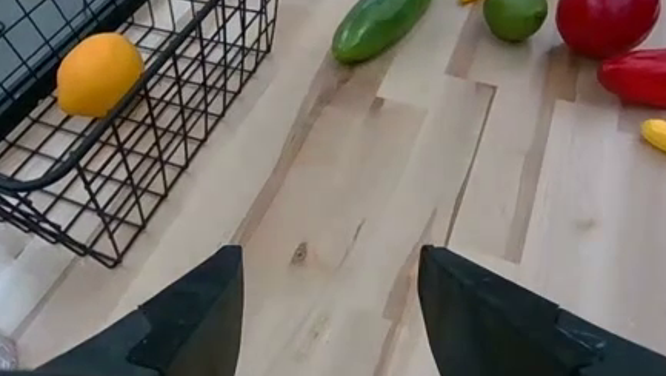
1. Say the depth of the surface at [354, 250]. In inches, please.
About 12.8 inches.
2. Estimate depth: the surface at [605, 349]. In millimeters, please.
Close to 66 millimeters.
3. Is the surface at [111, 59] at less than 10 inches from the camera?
no
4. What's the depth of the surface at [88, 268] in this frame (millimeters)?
Roughly 319 millimeters from the viewpoint.
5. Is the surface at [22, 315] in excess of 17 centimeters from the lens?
yes
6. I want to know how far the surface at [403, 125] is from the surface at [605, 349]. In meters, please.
The distance is about 0.330 meters.
